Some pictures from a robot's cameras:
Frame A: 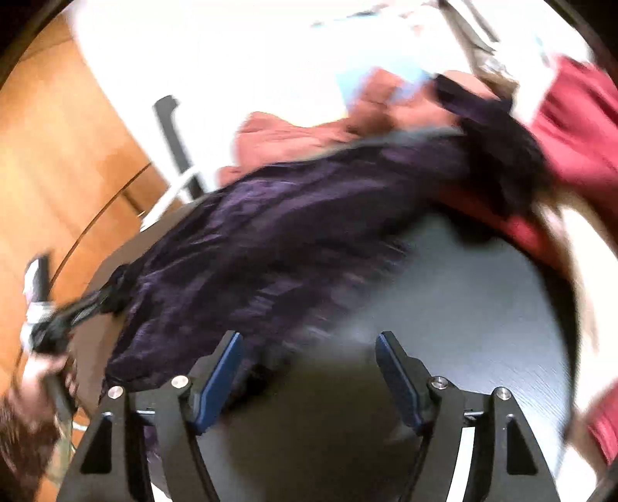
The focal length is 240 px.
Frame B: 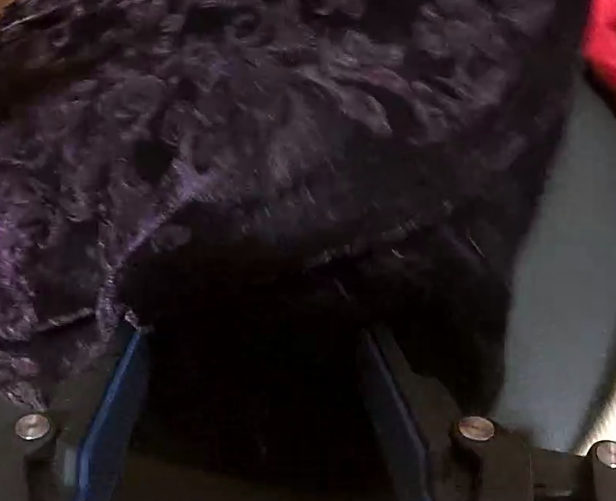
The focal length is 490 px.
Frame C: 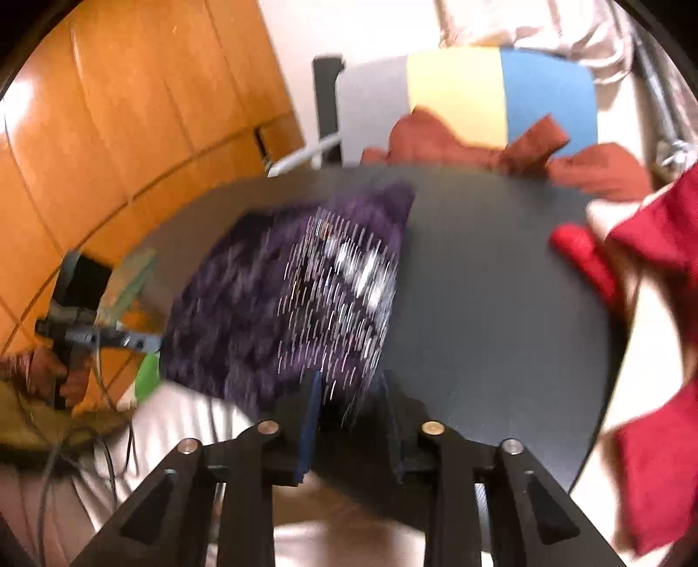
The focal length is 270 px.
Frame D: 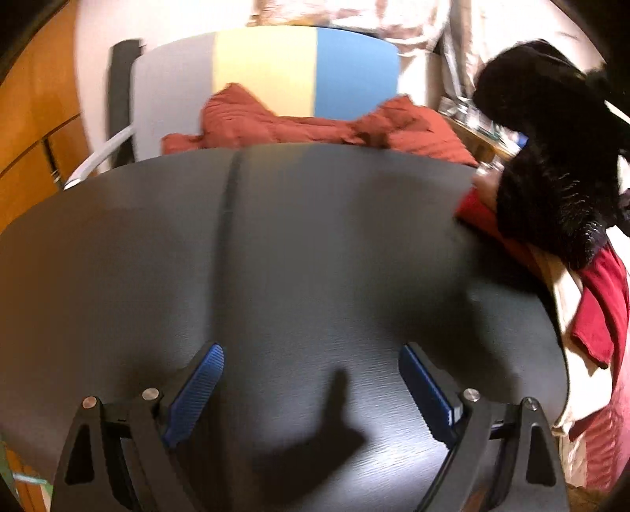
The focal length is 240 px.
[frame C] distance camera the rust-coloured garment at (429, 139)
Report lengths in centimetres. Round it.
69
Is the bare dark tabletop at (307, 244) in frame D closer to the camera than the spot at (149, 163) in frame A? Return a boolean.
true
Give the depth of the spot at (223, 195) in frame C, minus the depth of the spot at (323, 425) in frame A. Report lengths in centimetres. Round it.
67
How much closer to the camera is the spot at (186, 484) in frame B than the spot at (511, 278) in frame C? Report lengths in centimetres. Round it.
10
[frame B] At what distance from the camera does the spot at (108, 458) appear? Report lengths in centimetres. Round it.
8
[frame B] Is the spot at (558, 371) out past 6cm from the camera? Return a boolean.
true
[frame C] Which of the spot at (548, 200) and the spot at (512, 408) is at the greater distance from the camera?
spot at (548, 200)
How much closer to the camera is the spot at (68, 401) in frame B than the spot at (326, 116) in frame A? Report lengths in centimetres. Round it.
72
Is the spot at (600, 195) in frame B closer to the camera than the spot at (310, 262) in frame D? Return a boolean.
true
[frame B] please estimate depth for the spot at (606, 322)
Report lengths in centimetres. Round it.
13
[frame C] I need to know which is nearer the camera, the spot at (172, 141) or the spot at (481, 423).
spot at (481, 423)
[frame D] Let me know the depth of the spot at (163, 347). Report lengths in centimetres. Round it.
16
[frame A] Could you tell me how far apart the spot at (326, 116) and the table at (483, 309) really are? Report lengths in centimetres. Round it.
92
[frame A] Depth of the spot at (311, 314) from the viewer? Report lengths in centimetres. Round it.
20
